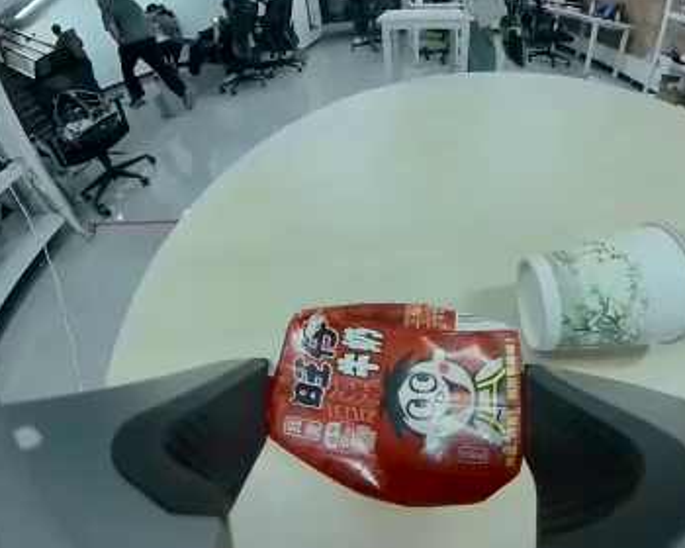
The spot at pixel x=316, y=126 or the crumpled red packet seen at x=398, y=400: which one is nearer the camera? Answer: The crumpled red packet seen at x=398, y=400
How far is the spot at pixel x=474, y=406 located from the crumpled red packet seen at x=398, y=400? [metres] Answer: 0.023m
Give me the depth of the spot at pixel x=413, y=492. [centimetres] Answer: 7.9cm
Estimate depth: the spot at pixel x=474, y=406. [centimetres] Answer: 8.2cm
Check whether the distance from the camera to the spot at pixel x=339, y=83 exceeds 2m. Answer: Yes
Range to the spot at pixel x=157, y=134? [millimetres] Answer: 2789mm
